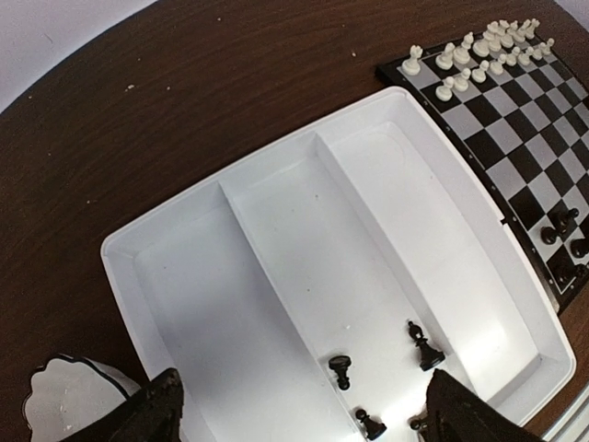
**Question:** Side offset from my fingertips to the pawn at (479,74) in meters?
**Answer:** right: 0.175 meters

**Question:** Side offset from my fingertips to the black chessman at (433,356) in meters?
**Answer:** right: 0.090 meters

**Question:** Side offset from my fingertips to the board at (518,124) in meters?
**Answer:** right: 0.209 meters

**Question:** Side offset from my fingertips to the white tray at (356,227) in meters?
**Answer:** right: 0.038 meters

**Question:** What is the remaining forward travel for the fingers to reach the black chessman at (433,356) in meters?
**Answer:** about 0.077 meters

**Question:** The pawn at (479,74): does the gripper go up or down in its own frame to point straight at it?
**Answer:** up

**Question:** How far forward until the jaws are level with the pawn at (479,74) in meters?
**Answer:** about 0.232 meters

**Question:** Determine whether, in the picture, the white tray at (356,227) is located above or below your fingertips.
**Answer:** above

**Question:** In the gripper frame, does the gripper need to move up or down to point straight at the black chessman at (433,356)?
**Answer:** down

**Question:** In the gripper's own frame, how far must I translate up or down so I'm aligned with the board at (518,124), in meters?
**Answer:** up: 0.081 meters

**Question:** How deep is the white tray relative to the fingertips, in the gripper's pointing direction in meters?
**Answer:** about 0.150 meters

